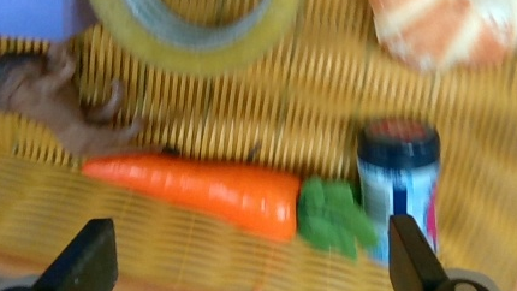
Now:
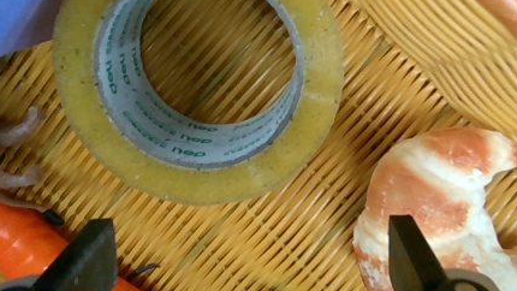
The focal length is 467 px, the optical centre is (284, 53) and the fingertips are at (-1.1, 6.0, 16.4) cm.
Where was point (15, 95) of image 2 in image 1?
[97, 82]
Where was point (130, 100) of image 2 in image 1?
[168, 25]
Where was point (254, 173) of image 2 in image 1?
[272, 18]
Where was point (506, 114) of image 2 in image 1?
out of view
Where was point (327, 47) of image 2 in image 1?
out of view
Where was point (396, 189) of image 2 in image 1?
out of view
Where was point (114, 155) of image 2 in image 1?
[175, 63]
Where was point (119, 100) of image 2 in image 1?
[159, 27]
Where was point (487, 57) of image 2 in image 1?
out of view
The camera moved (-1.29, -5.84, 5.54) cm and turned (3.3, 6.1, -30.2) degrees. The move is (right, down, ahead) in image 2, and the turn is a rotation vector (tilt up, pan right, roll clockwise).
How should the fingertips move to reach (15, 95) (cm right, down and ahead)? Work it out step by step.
Same point in image 1: (97, 82)
Lens distortion: small
Without the rotation = (97, 82) rotated by (-3.3, -6.1, 30.2) degrees = (43, -6)
Disparity in y = -6 - 95 = -101 px
Pixels from centre = -6 - 53 = -59 px
Depth = (focal length × move down - pixels from centre × move ahead) / disparity = (467 × (-5.84) - (-59) × 5.54) / (-101) = (-2727.28 - (-326.86)) / (-101) = -2400.42 / (-101) = 23.8 cm
Right of the camera ≈ -13.9 cm
Down from the camera ≈ 2.2 cm
Offset = (right, down, depth) - fingertips = (-13.9, 2.2, 23.8) - (-1.1, 6.0, 16.4) = (-12.8, -3.8, 7.4) cm
Is that point where the fingertips would close? no
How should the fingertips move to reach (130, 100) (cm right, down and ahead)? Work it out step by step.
Same point in image 1: (168, 25)
Lens distortion: small
Without the rotation = (168, 25) rotated by (-3.3, -6.1, 30.2) degrees = (141, -19)
Disparity in y = -19 - 100 = -119 px
Pixels from centre = -19 - 53 = -72 px
Depth = (focal length × move down - pixels from centre × move ahead) / disparity = (467 × (-5.84) - (-72) × 5.54) / (-119) = (-2727.28 - (-398.88)) / (-119) = -2328.4 / (-119) = 19.6 cm
Right of the camera = (x - centre x) × depth / focal length = (130 - 284) × 19.6 / 467 = -6.5 cm
Down from the camera = (y - centre y) × depth / focal length = (100 - 53) × 19.6 / 467 = 2.0 cm
Offset = (right, down, depth) - fingertips = (-6.5, 2.0, 19.6) - (-1.1, 6.0, 16.4) = (-5.4, -4.0, 3.2) cm
Is that point where the fingertips would close? no
